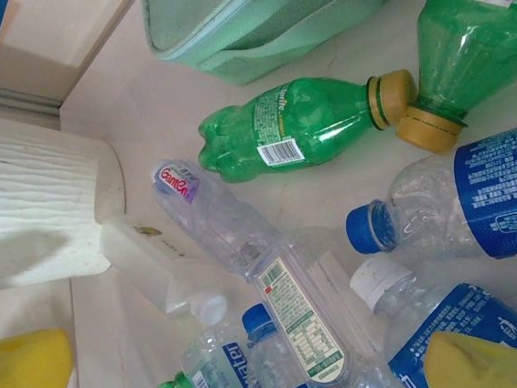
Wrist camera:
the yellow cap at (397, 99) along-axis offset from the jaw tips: 0.14 m
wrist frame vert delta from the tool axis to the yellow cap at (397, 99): 0.04 m up
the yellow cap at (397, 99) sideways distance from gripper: 0.08 m right
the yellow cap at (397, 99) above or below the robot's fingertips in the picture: above
